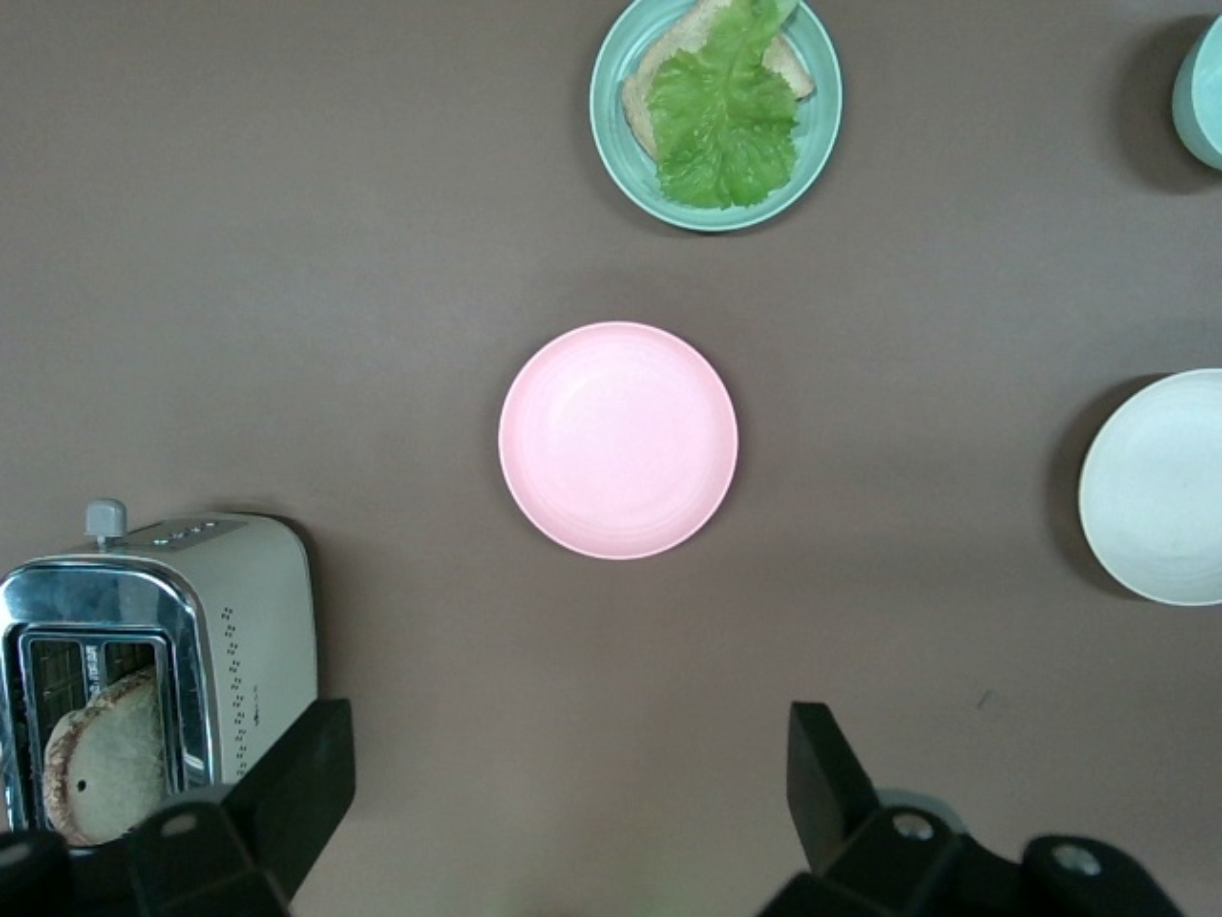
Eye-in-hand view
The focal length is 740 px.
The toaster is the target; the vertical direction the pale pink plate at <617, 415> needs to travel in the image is down.
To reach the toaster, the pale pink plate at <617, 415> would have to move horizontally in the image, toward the left.
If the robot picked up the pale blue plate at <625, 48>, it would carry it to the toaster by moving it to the left in the frame.
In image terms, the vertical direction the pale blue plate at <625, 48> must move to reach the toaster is down.
